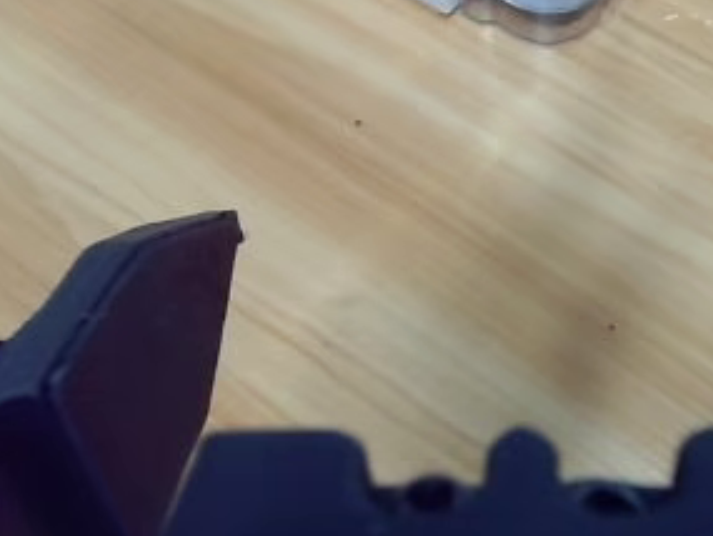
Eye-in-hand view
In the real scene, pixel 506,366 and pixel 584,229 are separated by 75 millimeters, point to point.
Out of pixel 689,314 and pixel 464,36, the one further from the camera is pixel 464,36.
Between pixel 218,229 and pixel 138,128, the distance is 302 millimeters.
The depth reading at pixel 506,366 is 326 millimeters.
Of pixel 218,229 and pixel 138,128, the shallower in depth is pixel 218,229.
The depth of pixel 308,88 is 389 millimeters.
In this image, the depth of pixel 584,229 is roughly 337 millimeters.
